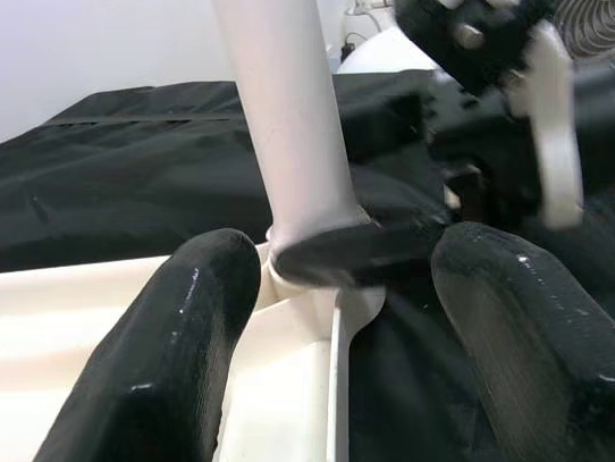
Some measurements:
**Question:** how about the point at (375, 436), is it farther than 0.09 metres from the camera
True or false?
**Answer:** true

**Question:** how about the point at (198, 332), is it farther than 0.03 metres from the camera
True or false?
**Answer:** true

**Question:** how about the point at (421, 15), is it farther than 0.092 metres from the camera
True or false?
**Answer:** true

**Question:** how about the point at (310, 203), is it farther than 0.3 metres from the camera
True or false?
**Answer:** false

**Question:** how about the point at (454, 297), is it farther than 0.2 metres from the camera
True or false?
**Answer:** false

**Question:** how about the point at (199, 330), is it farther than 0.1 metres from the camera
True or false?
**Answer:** false

